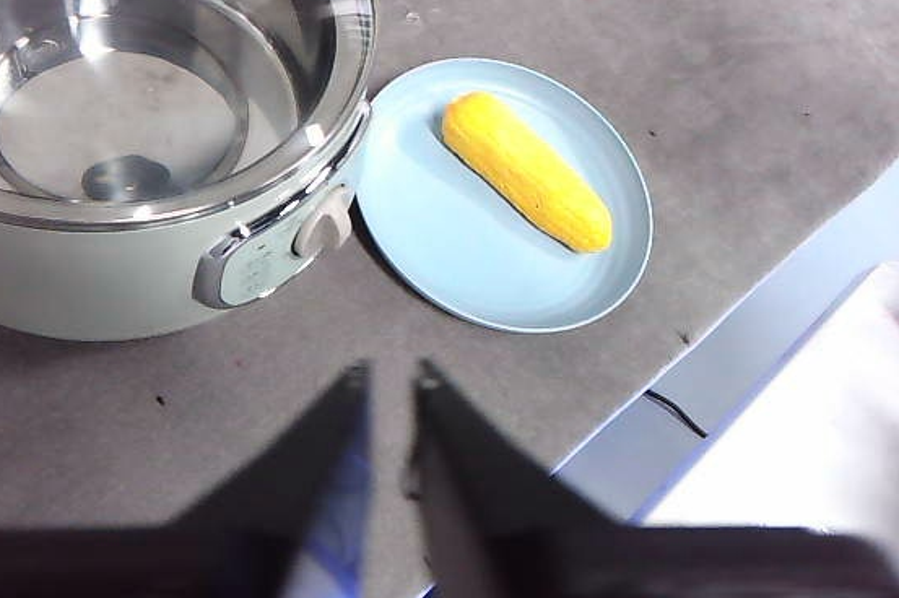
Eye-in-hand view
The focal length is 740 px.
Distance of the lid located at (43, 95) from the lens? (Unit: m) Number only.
0.396
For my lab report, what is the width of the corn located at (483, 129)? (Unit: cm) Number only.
4.3
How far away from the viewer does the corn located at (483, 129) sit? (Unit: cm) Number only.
46.7
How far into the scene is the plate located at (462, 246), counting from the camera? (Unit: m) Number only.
0.455
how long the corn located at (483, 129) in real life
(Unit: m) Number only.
0.134
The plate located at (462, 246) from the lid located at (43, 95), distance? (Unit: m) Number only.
0.251
